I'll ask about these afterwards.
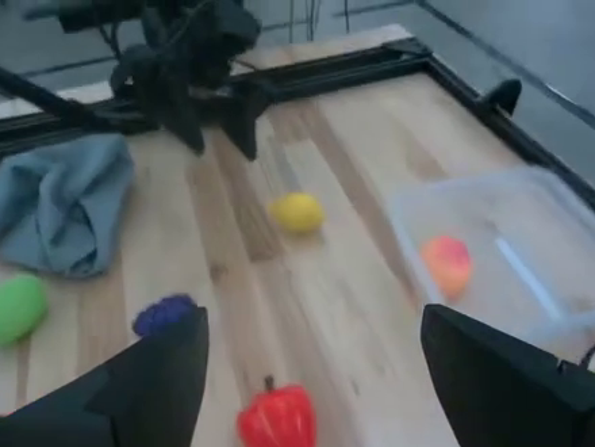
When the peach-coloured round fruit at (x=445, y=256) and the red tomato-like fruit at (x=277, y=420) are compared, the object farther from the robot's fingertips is the peach-coloured round fruit.
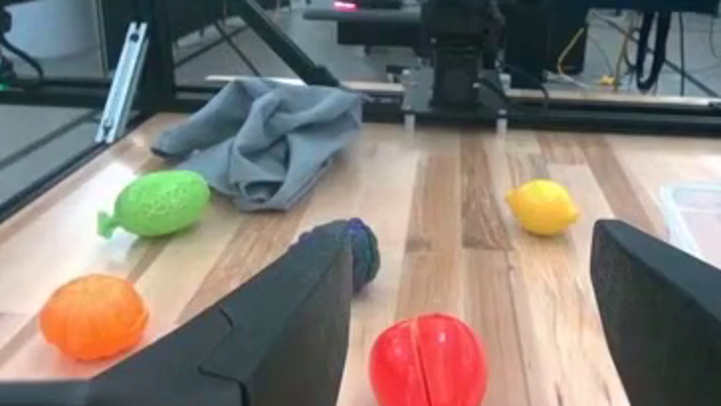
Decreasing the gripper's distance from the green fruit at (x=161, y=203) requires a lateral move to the left.
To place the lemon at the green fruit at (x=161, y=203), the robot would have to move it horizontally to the left in the image.
